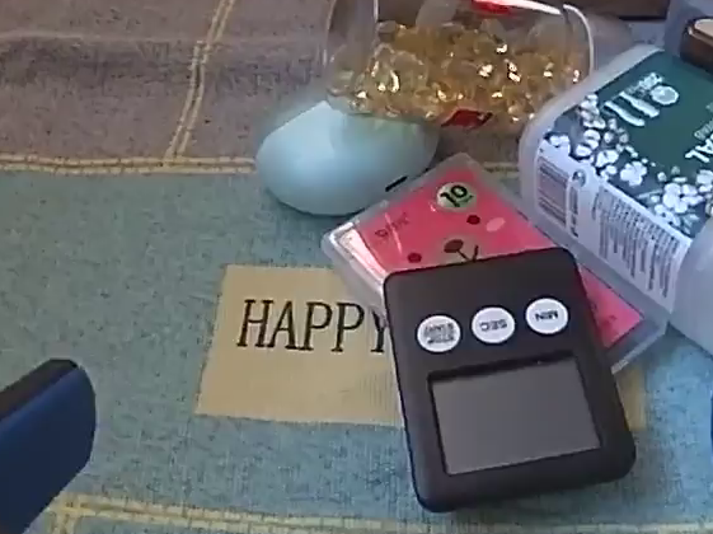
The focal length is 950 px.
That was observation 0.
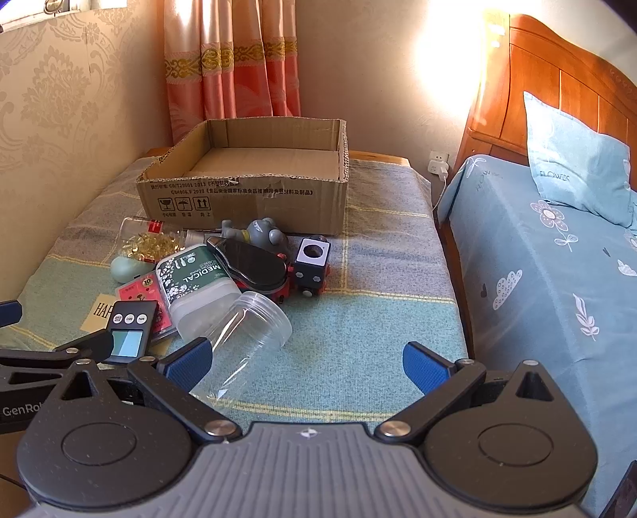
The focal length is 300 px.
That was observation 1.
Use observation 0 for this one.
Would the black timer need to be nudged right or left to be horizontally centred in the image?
left
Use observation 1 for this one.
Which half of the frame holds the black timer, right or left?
left
